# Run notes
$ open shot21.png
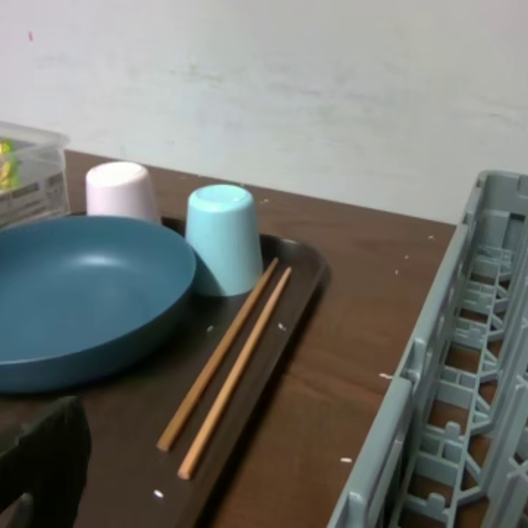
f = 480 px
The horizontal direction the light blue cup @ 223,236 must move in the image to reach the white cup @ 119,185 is left.
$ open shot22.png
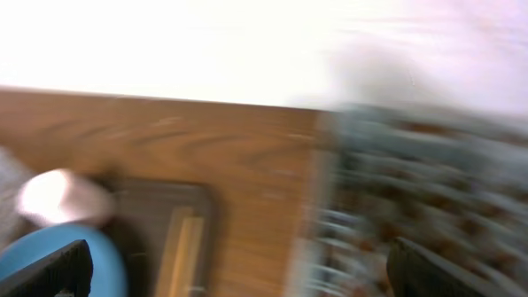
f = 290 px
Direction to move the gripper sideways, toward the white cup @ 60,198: left.
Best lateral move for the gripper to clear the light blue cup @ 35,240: right.
